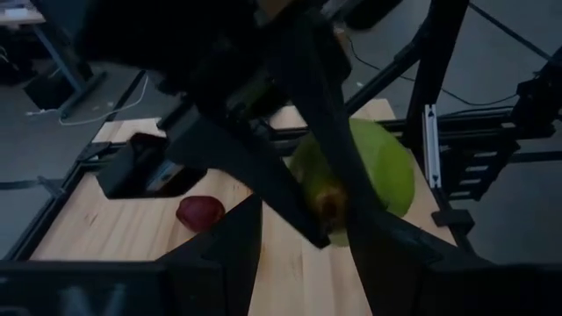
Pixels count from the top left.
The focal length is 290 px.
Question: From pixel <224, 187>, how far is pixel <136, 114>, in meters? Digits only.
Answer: 2.123

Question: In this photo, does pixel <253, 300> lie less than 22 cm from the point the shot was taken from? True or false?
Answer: False

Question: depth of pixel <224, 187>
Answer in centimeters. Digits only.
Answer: 57.5

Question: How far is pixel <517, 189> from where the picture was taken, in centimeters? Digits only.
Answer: 151.6

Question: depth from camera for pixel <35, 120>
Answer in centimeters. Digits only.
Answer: 248.7

